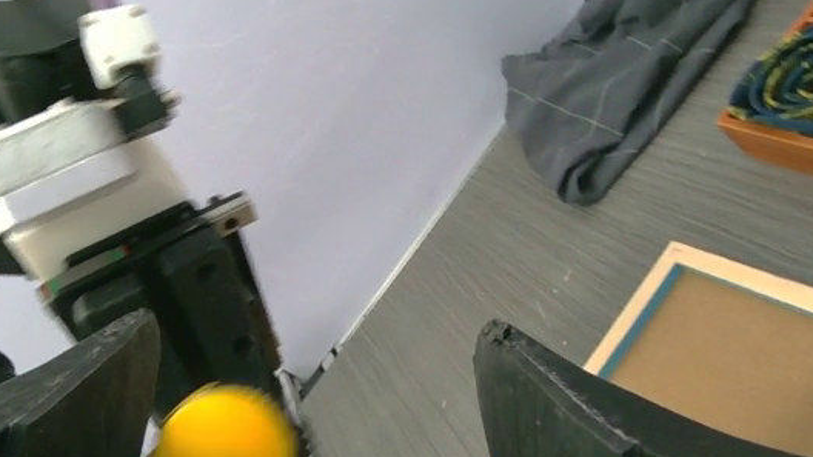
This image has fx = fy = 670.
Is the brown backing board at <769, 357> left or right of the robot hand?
right
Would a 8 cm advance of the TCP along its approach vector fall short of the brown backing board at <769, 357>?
Yes.
